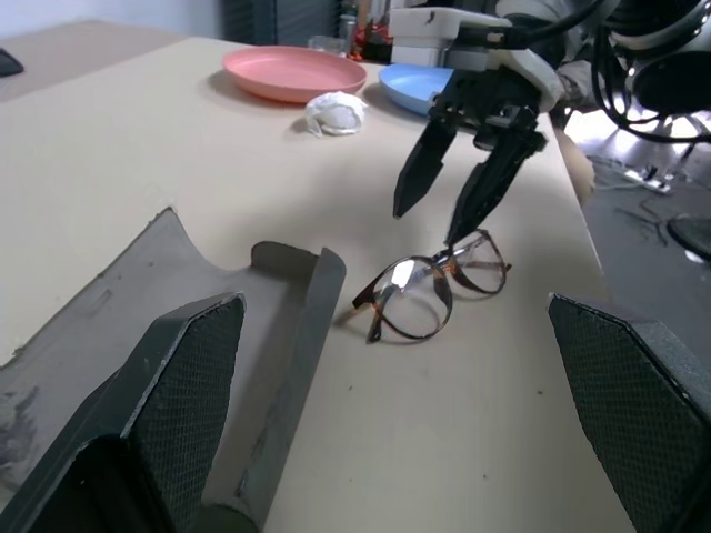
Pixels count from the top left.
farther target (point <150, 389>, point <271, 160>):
point <271, 160>
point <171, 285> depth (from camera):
0.247 m
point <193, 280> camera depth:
0.261 m
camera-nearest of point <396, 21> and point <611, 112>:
point <396, 21>
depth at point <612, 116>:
0.367 m
